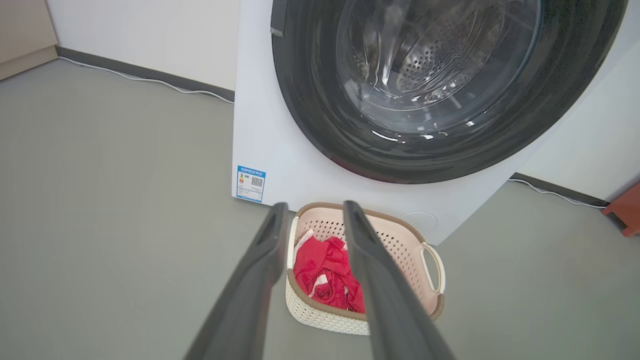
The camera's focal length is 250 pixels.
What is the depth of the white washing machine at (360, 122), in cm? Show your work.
Physical span ≈ 63.2 cm
Edges: (234, 122), (556, 122)
Span in pixels = 556 - 234 = 322 px
Depth = focal length × physical span / span in pixels = 250 × 63.2 / 322 = 49.1 cm
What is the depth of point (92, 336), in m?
0.400
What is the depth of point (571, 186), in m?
1.303
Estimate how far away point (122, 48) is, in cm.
100.1
